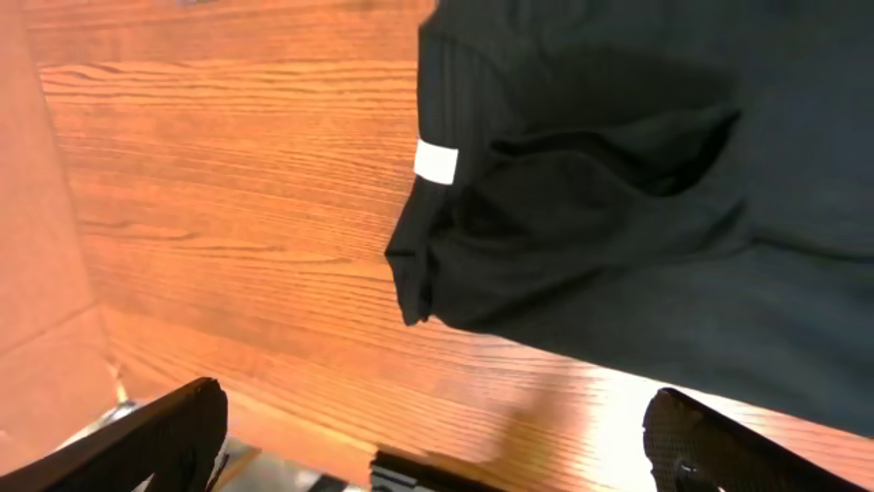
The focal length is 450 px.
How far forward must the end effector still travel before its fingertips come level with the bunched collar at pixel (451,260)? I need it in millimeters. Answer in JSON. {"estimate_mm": 223}
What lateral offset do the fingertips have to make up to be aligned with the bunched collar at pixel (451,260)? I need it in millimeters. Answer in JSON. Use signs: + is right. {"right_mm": 9}
